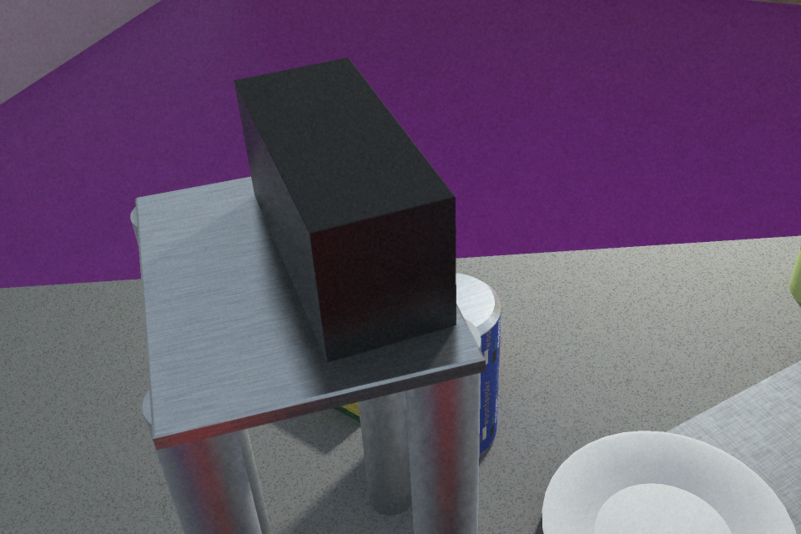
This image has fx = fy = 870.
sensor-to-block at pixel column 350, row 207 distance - 0.293 m.
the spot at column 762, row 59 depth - 2.852 m.
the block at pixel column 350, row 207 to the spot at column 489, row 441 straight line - 0.349 m.
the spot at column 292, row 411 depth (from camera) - 0.307 m.
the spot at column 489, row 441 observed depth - 0.602 m.
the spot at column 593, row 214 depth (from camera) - 2.219 m.
